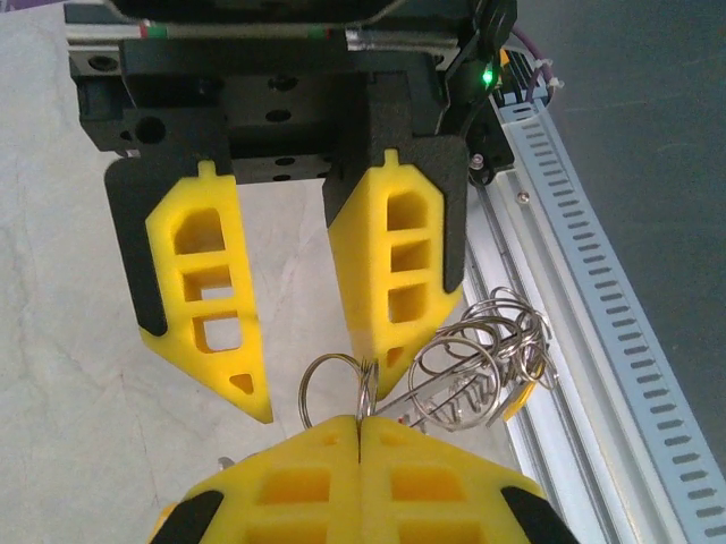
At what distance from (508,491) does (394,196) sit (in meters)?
0.069

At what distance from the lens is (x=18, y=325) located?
1.225 feet

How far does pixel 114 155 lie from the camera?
1.442 feet

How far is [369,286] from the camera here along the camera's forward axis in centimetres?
11.1

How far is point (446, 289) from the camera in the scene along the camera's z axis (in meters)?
0.114

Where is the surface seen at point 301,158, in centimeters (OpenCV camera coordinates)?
(-1.7, -3.6, 13.9)

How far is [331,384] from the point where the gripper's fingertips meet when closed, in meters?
0.249

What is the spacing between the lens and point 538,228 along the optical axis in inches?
14.77

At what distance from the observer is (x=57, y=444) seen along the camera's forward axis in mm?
333

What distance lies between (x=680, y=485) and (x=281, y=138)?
0.342 metres

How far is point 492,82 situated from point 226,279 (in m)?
0.385

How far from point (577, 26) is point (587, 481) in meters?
0.436

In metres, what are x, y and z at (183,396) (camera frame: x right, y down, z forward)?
(-0.133, 0.094, 0.341)

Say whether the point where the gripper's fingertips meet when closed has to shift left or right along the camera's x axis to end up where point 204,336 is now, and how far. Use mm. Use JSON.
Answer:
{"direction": "left", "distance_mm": 37}

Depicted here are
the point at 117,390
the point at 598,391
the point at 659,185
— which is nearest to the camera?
the point at 598,391

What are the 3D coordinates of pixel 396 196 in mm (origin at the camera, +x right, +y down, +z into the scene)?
(10, -19, 109)

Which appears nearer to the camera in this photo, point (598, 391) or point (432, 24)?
point (432, 24)

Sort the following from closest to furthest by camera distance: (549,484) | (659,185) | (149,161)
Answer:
1. (149,161)
2. (549,484)
3. (659,185)

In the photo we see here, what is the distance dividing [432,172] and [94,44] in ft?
0.260

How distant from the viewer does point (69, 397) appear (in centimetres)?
34.7

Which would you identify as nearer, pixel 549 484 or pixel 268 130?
pixel 268 130

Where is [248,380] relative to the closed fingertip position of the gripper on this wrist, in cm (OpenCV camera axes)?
(-2.7, -0.9, 1.4)

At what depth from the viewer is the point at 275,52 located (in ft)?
0.316

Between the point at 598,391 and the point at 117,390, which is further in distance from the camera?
the point at 117,390

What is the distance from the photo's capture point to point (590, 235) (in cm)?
37.0

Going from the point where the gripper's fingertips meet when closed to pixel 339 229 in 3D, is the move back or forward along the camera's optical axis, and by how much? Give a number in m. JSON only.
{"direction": "forward", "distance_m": 0.045}

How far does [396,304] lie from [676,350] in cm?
31.1
